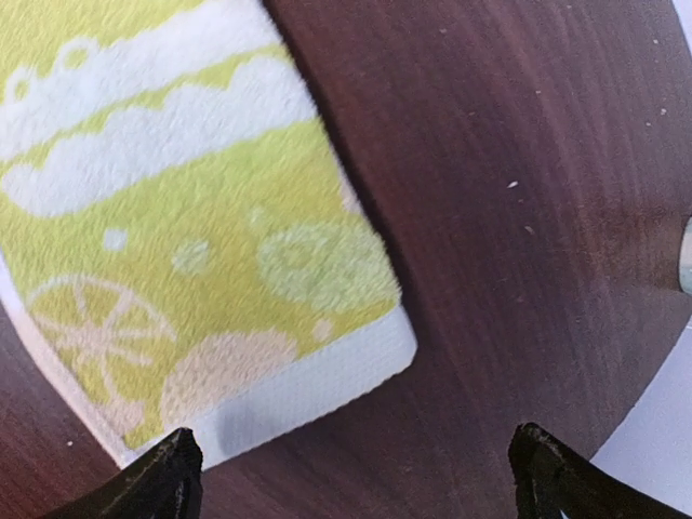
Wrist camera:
In gripper coordinates, the offset from the fingertips to the towel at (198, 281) is five centimetres left, three centimetres up and four centimetres forward.
